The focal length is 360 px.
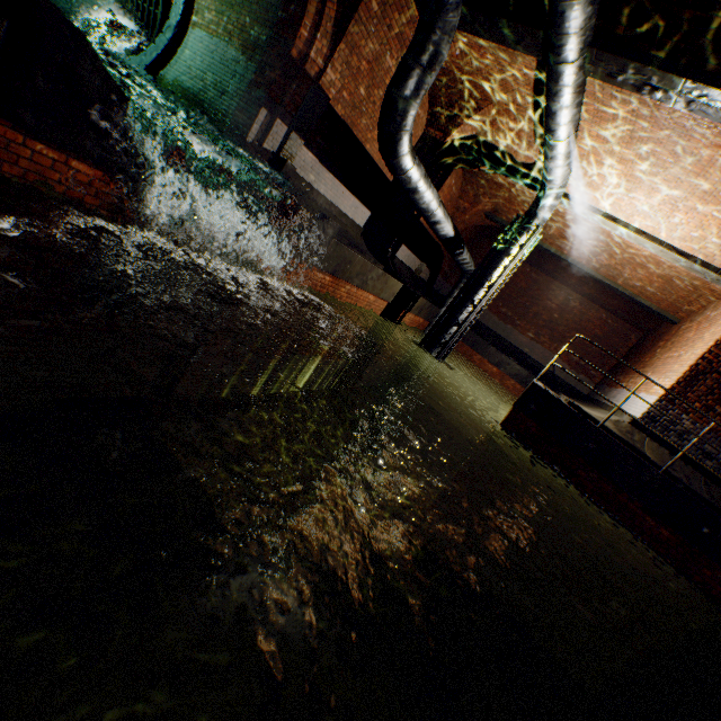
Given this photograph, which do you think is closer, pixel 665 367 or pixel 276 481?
pixel 276 481

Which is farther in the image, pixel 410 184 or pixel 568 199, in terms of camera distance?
pixel 568 199

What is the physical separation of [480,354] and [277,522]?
44.0ft

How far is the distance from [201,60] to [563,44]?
326 inches

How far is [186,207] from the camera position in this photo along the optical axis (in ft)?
16.5

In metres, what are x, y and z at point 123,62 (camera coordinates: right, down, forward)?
(-6.43, -8.08, 9.78)

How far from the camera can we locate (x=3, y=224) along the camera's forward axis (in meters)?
3.60

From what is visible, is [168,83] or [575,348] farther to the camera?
[575,348]

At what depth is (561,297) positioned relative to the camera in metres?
18.4

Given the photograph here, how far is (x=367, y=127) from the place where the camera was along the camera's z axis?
9.23 meters

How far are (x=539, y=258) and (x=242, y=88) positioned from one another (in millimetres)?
14993

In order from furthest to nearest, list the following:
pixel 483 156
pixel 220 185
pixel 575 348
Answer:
pixel 575 348
pixel 483 156
pixel 220 185

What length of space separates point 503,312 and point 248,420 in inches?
615

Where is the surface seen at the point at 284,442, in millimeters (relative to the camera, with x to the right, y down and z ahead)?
(-1950, 2094, 9242)

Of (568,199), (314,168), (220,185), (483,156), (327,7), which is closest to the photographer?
(220,185)

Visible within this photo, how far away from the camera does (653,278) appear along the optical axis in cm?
1167

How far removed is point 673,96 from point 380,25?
5263 millimetres

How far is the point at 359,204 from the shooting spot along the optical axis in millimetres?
10930

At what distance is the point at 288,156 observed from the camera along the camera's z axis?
7.88 metres

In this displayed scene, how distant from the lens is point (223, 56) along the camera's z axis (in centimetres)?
851

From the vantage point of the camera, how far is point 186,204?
16.4 ft

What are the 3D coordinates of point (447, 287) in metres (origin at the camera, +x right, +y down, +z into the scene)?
(5.06, -4.21, 20.91)

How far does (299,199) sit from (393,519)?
24.4 ft
